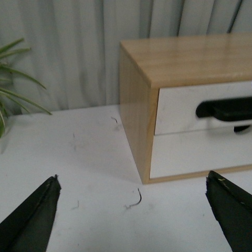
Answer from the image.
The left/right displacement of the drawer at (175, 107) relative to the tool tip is 90 mm right.
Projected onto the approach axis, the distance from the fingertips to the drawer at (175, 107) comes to 201 mm.
